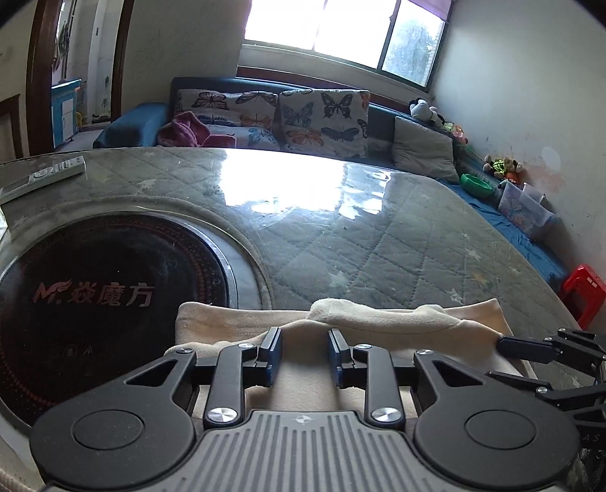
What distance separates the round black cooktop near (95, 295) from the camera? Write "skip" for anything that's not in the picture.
16.8 cm

